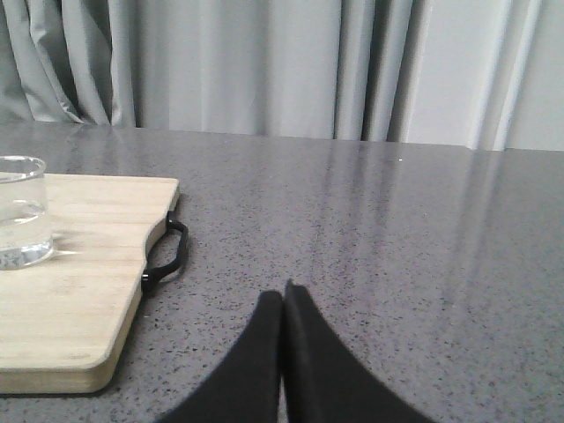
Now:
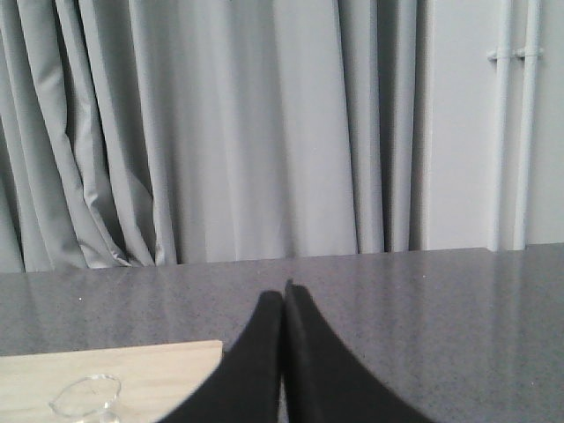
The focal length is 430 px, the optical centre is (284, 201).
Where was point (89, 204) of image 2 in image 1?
[36, 41]
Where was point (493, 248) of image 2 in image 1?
[473, 147]
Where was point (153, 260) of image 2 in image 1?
[109, 118]
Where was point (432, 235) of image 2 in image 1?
[412, 129]
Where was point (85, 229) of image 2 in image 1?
[30, 72]
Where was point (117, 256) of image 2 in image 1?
[67, 110]
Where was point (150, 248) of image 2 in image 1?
[105, 106]
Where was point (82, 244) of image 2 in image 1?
[27, 91]
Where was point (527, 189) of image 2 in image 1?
[519, 88]
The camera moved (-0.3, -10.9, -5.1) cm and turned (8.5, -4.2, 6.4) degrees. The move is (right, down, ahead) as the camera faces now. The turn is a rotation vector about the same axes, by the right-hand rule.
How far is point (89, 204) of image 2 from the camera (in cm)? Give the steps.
Match in image 1: (36, 41)
Lens distortion: small
With the camera's turn undone = (36, 41) rotated by (-8.5, 4.2, -6.4) degrees = (73, 139)
Disparity in y = 139 - 204 = -65 px
Pixels from centre = 139 - 201 = -62 px
Depth = (focal length * move down - pixels from centre * move ahead) / disparity = (430 * (-10.9) - (-62) * (-5.1)) / (-65) = (-4687 - 316.2) / (-65) = -5003.2 / (-65) = 77.0 cm
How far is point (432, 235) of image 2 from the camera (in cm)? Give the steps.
Match in image 1: (412, 129)
Lens distortion: small
With the camera's turn undone = (412, 129) rotated by (-8.5, 4.2, -6.4) degrees = (439, 177)
Disparity in y = 177 - 235 = -58 px
Pixels from centre = 177 - 201 = -24 px
Depth = (focal length * move down - pixels from centre * move ahead) / disparity = (430 * (-10.9) - (-24) * (-5.1)) / (-58) = (-4687 - 122.4) / (-58) = -4809.4 / (-58) = 82.9 cm
